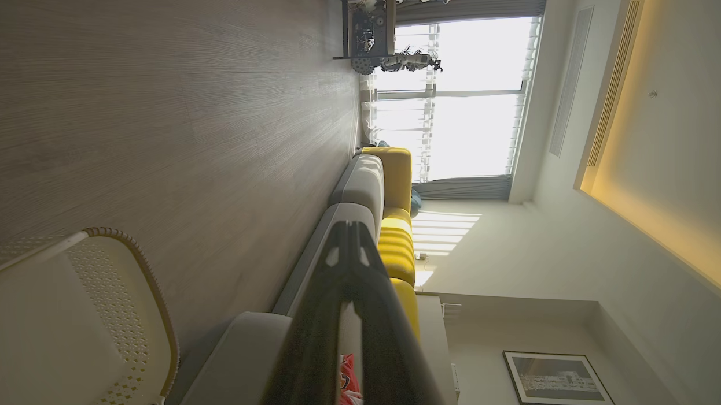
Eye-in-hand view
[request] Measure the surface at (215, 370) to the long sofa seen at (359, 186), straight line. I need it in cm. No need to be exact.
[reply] about 167 centimeters
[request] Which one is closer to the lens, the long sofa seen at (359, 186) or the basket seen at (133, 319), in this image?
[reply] the basket
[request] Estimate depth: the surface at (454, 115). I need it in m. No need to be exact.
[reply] about 4.00 meters
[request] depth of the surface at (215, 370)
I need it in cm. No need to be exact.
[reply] about 57 centimeters
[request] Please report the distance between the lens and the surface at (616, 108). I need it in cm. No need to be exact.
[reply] about 292 centimeters
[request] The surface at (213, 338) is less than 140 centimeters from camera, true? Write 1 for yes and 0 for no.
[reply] 1
